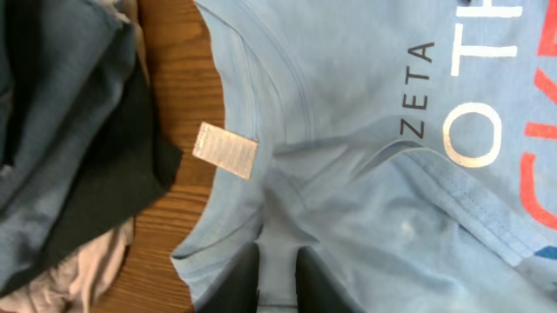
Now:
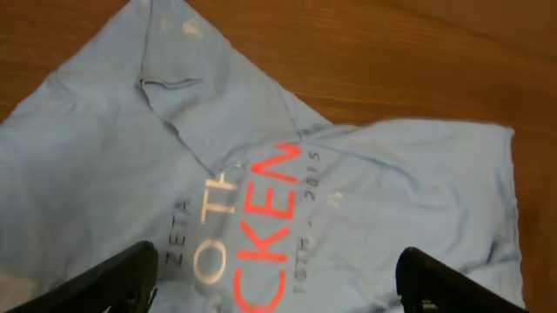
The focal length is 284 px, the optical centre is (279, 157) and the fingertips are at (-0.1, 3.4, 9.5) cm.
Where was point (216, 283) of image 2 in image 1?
[485, 167]
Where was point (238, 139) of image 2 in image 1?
out of view
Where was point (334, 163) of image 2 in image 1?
out of view
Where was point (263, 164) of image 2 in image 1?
out of view
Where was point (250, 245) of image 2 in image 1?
[551, 115]
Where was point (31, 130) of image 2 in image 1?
out of view
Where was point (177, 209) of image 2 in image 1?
[413, 56]
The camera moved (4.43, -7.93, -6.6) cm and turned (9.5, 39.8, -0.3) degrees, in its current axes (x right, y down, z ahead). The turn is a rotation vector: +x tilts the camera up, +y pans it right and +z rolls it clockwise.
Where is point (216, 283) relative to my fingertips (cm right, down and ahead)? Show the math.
Match in image 1: (485, 167)
Lens distortion: small
Corrected for the turn = (485, 167) rotated by (-9.5, -39.8, 0.3) degrees = (261, 211)
Shift in y = 211 - 283 = -72 px
Pixels from centre = 211 - 157 = 54 px
Depth = (focal length * move down - pixels from centre * move ahead) / shift = (284 * (-7.93) - 54 * (-6.6)) / (-72) = (-2252.12 - (-356.4)) / (-72) = -1895.72 / (-72) = 26.3 cm
Right of the camera = (x - centre x) * depth / focal length = (216 - 279) * 26.3 / 284 = -5.8 cm
Down from the camera = (y - centre y) * depth / focal length = (283 - 157) * 26.3 / 284 = 11.7 cm
Offset = (right, down, depth) - fingertips = (-5.8, 11.7, 26.3) - (-0.1, 3.4, 9.5) = (-5.7, 8.3, 16.8) cm
Between the fingers? no
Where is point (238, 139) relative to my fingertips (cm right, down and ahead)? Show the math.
Match in image 1: out of view, so can't triangulate
Depth by eye ≈ 29.3 cm
Right of the camera = (x - centre x) * depth / focal length = (238 - 279) * 29.3 / 284 = -4.2 cm
Down from the camera = (y - centre y) * depth / focal length = (139 - 157) * 29.3 / 284 = -1.9 cm
Offset = (right, down, depth) - fingertips = (-4.2, -1.9, 29.3) - (-0.1, 3.4, 9.5) = (-4.1, -5.3, 19.8) cm
Between the fingers? no
